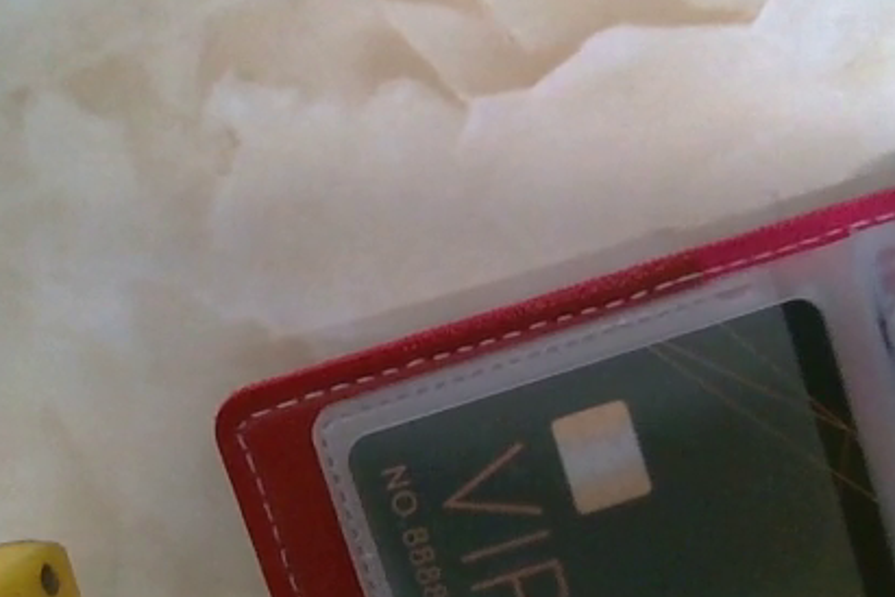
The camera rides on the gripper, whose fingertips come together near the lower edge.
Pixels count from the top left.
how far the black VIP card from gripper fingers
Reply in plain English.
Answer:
Measured from the fingertips, the black VIP card is 1.5 centimeters away.
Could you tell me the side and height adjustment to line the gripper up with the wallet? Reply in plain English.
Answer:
Relative to where the gripper currently aims, the wallet lies 1.2 centimeters right and 0.6 centimeters up.
